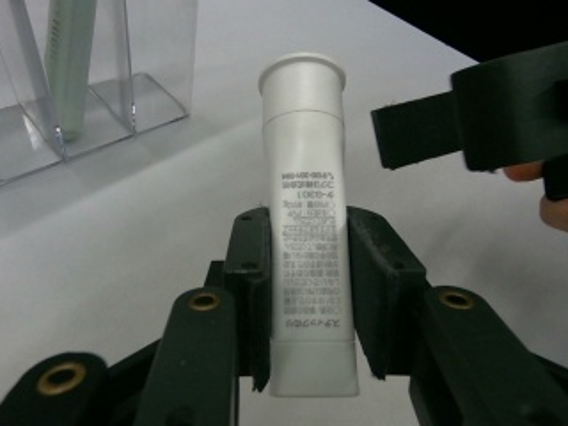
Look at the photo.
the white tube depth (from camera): 0.08 meters
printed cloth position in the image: No printed cloth in view
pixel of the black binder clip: No black binder clip in view
